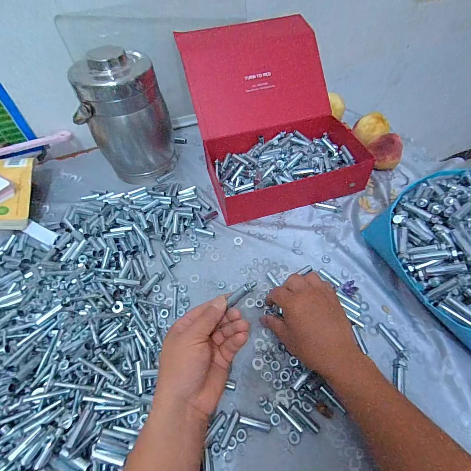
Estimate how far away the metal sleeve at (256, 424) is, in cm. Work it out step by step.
Opposite edges: (239, 418), (270, 428)
Physical size: about 4.0 cm
Size in the image = sqrt((270 - 239)^2 + (428 - 418)^2) = 33 px
Focal length: about 270 px
Distance = focal length * physical size / size in the image = 270 * 4.0 / 33 = 32.7 cm
